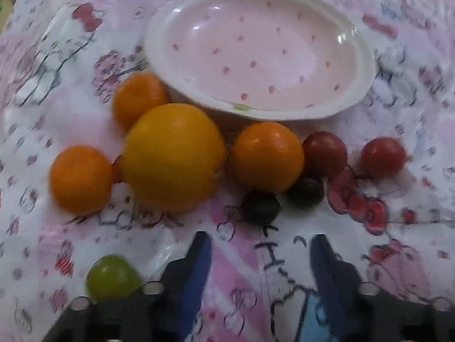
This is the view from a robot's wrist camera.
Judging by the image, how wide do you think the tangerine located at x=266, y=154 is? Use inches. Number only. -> 1.7
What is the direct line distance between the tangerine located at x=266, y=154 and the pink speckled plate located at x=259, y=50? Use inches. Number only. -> 4.9
